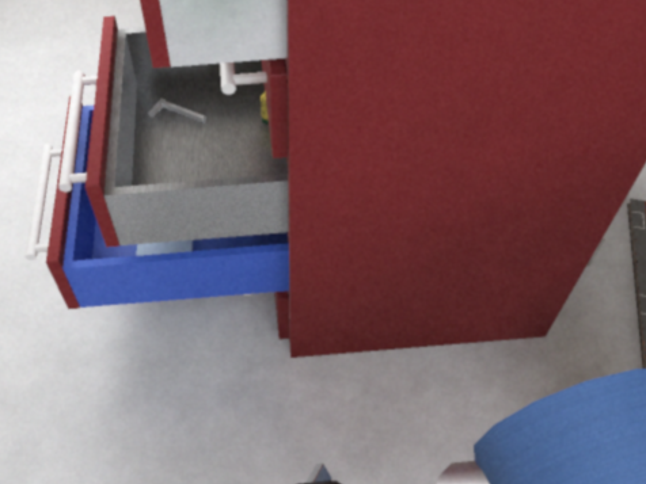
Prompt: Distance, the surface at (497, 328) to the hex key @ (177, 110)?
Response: approx. 41.7 cm

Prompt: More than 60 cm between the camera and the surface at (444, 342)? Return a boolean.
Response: true

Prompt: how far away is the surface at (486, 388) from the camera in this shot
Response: approx. 79.1 cm

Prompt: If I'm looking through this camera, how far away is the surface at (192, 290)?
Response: approx. 69.9 cm

